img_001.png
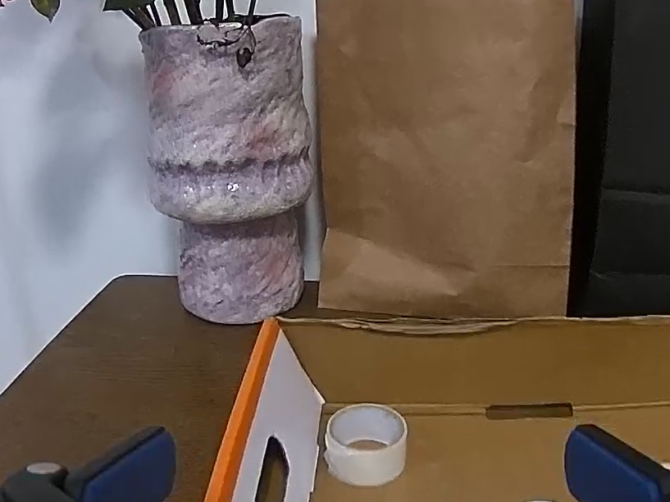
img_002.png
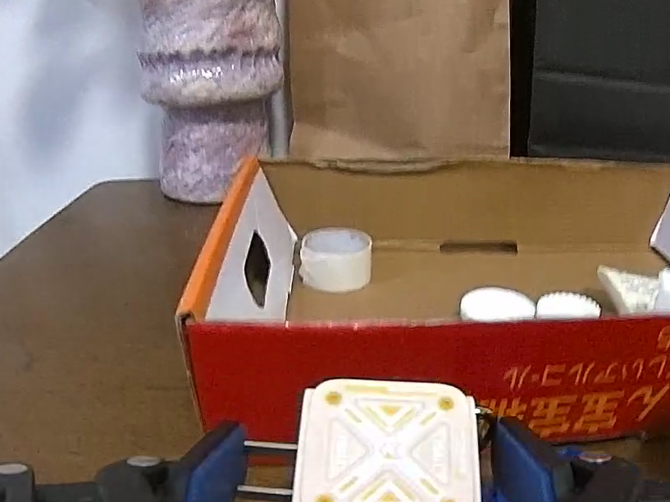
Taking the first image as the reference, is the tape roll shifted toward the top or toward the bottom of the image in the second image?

Toward the top

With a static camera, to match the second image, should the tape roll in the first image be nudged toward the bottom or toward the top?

Toward the top

